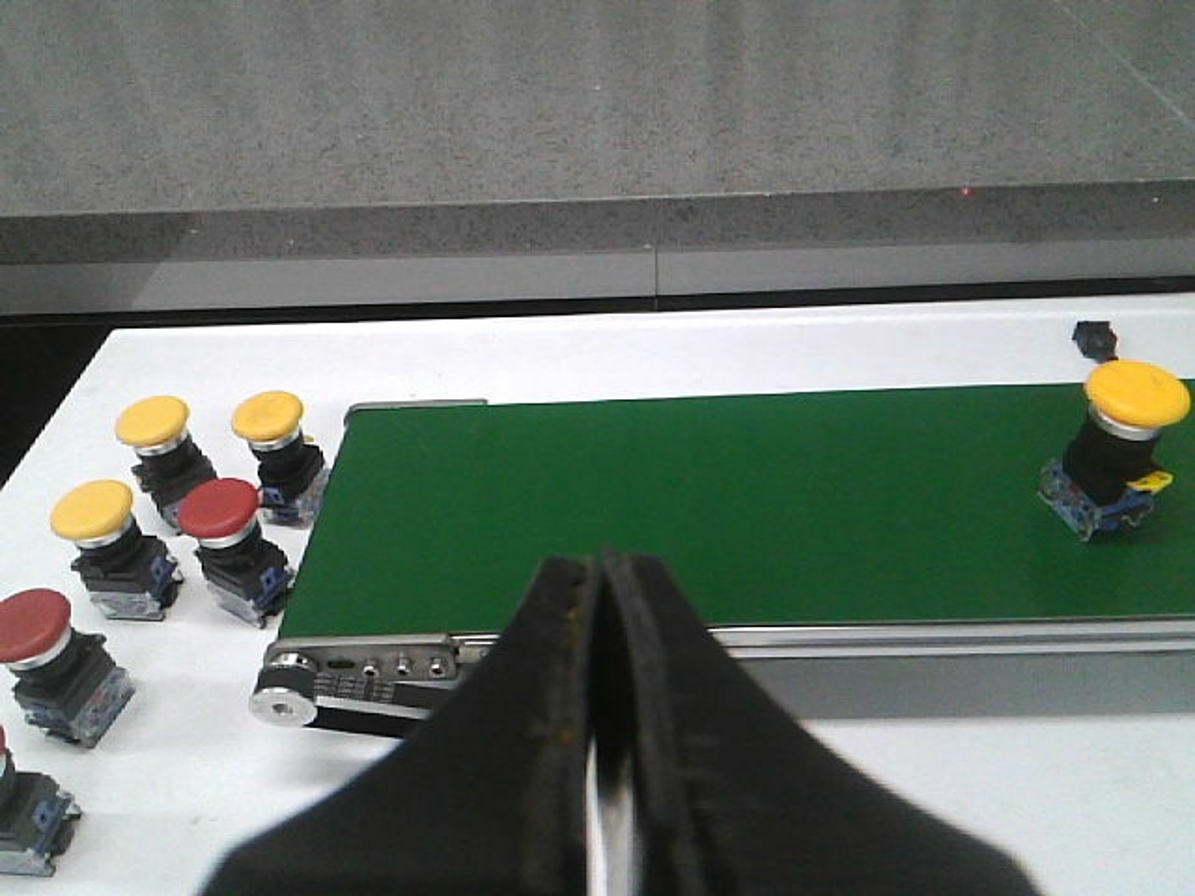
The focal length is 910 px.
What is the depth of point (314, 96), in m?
0.77
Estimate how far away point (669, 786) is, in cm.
6.8
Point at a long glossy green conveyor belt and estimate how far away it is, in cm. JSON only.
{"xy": [848, 508], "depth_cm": 43.2}
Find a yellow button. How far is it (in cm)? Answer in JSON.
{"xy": [94, 512], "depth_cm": 44.8}
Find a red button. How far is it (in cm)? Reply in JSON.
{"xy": [221, 504], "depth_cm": 44.7}
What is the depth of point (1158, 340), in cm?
61.5
